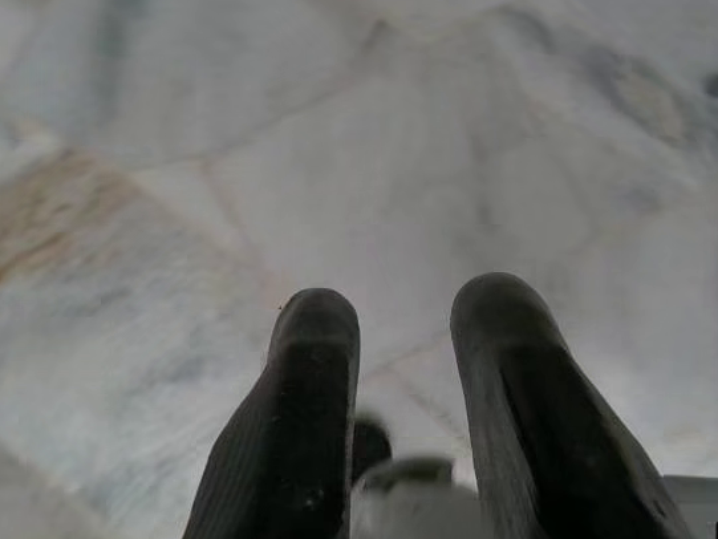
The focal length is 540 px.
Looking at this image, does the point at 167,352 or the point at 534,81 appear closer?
the point at 167,352

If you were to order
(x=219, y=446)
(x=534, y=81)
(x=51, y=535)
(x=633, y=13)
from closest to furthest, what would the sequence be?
1. (x=219, y=446)
2. (x=51, y=535)
3. (x=534, y=81)
4. (x=633, y=13)

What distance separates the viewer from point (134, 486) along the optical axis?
0.60 meters

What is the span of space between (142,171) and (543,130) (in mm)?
487

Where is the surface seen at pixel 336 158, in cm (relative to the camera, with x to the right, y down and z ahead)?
(-2.7, -13.2, 65.0)

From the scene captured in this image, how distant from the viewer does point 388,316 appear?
2.096 ft

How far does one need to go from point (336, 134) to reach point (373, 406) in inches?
12.86

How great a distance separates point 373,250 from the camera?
64.4 cm

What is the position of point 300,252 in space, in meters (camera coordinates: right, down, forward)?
(-0.068, -0.019, 0.637)

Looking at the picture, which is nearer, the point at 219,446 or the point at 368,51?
the point at 219,446

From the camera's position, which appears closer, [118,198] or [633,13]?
[118,198]

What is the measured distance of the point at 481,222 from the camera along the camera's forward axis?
0.66 m

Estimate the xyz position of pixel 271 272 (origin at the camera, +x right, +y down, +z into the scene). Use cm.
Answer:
(-10.2, 0.4, 63.2)

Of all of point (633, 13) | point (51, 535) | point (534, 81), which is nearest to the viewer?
point (51, 535)

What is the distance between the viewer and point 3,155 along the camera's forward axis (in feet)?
2.03

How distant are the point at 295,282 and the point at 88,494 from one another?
330 millimetres

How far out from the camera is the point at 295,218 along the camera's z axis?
64.0cm

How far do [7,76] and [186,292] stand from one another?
320 mm

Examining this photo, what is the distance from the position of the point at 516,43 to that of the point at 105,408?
663mm

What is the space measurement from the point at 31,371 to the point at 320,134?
0.42 m

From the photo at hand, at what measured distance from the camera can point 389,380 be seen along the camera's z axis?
0.63m

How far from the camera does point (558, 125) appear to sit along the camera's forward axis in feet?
2.23

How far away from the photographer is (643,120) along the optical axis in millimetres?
702
